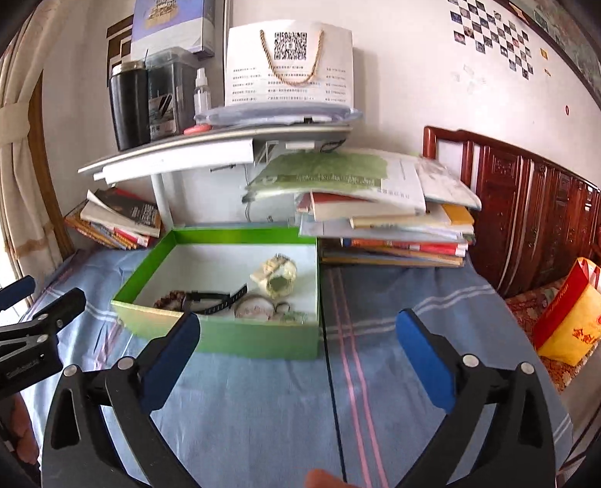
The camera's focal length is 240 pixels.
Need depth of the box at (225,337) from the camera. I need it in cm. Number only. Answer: 24.1
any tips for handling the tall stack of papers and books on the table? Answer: Support it from underneath and keep it level so the loose sheets don't slide off.
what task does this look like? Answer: Sorting small accessories in a box
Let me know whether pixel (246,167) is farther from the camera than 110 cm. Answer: nope
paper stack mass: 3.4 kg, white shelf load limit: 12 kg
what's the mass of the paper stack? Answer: 3.4 kg
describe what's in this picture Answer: Black gripper jaws with blue pads face a green-rimmed open box of bracelets and other small items on a blue cloth, with a stack of papers, a small white shelf and a carved wooden headboard behind.
